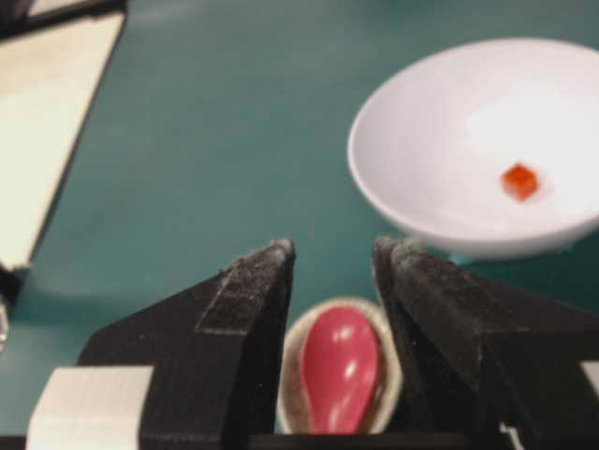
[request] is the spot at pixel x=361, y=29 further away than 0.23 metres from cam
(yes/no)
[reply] Yes.
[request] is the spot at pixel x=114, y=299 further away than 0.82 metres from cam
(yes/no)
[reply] No.
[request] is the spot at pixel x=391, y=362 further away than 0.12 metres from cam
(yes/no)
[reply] Yes.
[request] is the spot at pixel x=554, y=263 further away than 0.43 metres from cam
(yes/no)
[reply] No.
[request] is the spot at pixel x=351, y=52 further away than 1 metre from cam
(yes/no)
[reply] No.
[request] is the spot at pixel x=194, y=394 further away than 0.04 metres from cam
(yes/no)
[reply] Yes.
